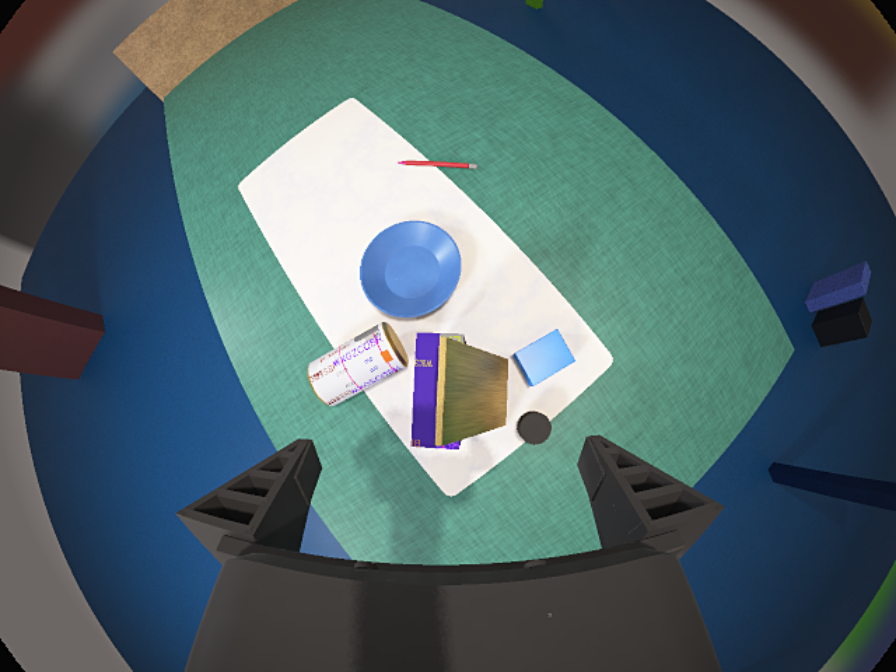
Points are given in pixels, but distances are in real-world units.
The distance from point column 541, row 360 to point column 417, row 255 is 9in.
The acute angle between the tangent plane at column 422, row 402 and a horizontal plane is 0 degrees.
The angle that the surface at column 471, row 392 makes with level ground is 70 degrees.
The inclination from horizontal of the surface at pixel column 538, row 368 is 0 degrees.
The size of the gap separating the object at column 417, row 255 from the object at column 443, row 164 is 5in.
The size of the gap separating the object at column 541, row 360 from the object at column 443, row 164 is 11in.
